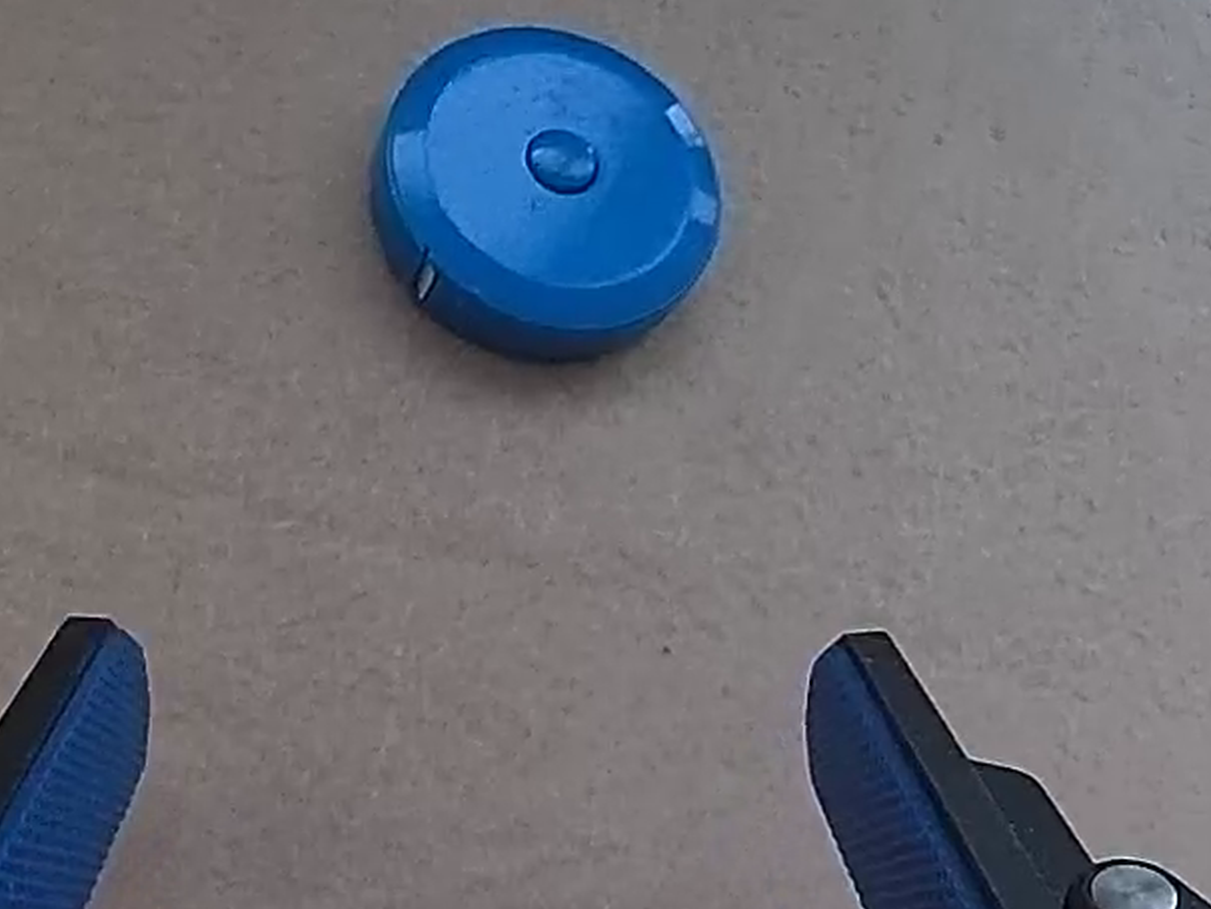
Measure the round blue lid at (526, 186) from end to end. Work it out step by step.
Actual span ≈ 4.8 cm
Endpoints: (386, 116), (699, 273)
Span in pixels = √((699 − 386)² + (273 − 116)²) = 350 px
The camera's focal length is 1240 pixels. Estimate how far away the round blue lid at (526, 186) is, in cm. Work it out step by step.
Depth = focal length × actual span ÷ span in pixels = 1240 × 4.8 ÷ 350 = 17.0 cm
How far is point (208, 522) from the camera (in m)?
0.150
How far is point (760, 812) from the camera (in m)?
0.151
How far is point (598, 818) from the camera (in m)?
0.146
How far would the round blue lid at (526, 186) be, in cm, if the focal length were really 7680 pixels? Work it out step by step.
Depth = focal length × actual span ÷ span in pixels = 7680 × 4.8 ÷ 350 = 105.3 cm
